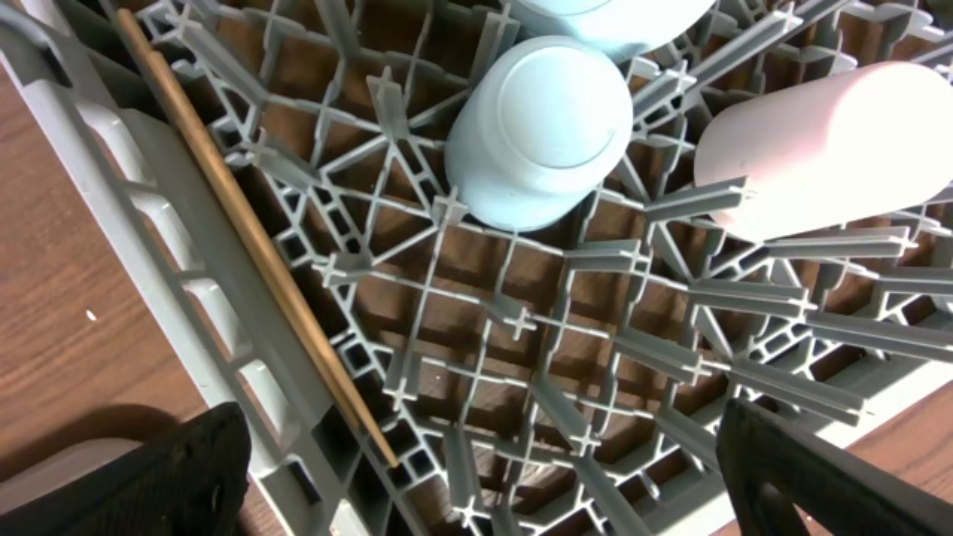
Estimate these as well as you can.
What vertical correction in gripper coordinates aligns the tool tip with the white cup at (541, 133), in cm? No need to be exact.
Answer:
4 cm up.
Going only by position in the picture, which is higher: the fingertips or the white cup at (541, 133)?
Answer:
The white cup at (541, 133).
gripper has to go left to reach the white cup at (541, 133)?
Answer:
Nope.
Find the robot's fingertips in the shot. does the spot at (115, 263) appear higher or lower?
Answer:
Higher.
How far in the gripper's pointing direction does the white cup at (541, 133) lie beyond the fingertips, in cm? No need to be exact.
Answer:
Around 10 cm.
